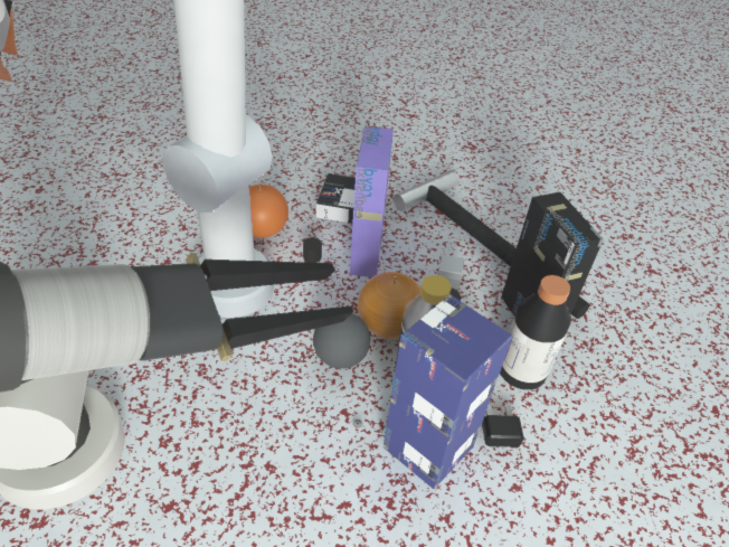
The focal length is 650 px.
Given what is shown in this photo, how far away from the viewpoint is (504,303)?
2.794 feet

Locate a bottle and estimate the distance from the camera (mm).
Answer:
[537, 335], 688 mm

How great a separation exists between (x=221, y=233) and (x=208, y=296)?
0.939ft

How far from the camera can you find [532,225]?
75.2 centimetres

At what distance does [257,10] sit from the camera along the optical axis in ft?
4.763

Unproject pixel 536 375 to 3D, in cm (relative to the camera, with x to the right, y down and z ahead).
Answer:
(19.5, 11.5, 73.4)

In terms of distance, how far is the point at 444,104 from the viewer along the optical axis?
120.6 cm

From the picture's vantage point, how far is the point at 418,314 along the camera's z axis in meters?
0.666

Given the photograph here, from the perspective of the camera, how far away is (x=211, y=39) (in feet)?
1.862

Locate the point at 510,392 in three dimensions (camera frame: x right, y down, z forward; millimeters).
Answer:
(169, 138, 750)

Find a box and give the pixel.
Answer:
(551, 250)

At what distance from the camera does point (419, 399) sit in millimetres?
588

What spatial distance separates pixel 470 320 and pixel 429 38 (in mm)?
990

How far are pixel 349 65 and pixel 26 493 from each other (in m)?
0.978

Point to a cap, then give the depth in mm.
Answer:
(312, 250), 866 mm

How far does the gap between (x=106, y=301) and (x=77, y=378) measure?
0.760 feet

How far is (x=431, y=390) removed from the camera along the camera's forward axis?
1.863 feet

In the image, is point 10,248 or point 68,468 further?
point 10,248

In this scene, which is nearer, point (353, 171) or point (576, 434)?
point (576, 434)

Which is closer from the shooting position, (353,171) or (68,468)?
(68,468)
